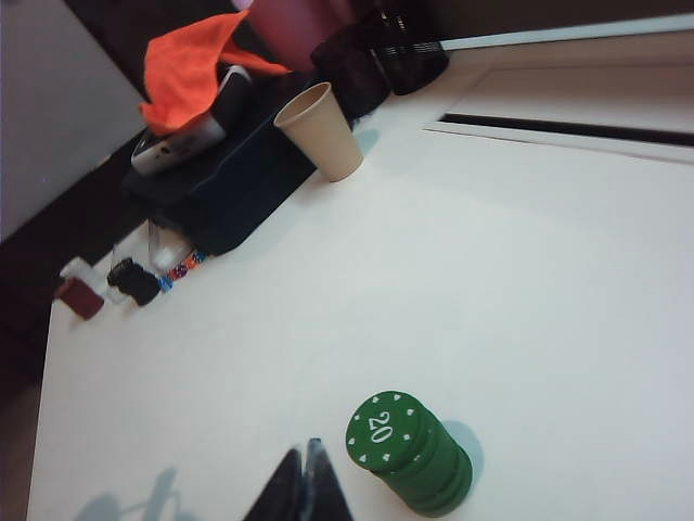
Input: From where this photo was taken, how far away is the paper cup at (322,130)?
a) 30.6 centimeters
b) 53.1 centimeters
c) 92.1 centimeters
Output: b) 53.1 centimeters
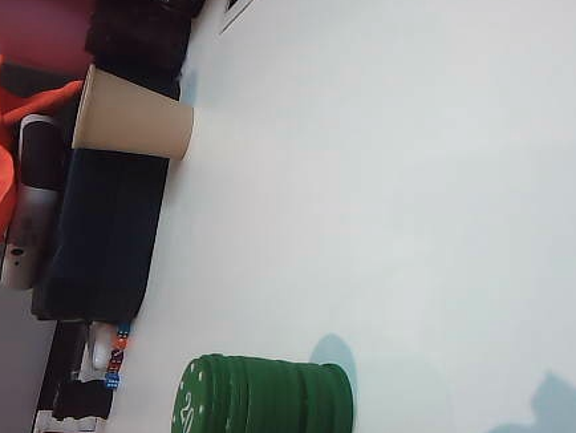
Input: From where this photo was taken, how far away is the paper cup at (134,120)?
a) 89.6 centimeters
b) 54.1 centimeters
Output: b) 54.1 centimeters
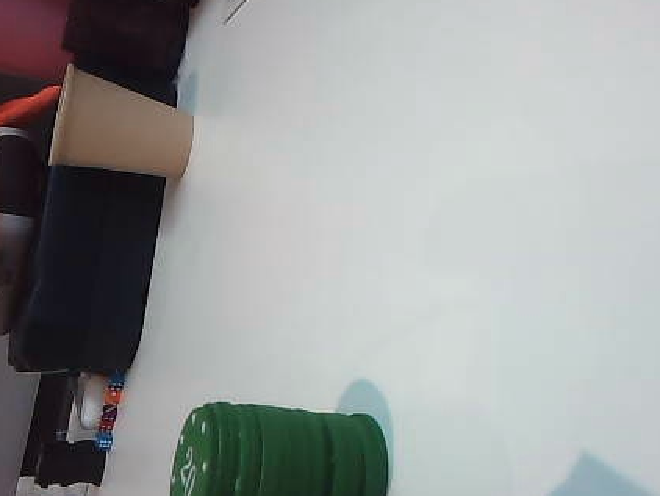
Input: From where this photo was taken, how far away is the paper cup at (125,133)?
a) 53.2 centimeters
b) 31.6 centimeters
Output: a) 53.2 centimeters
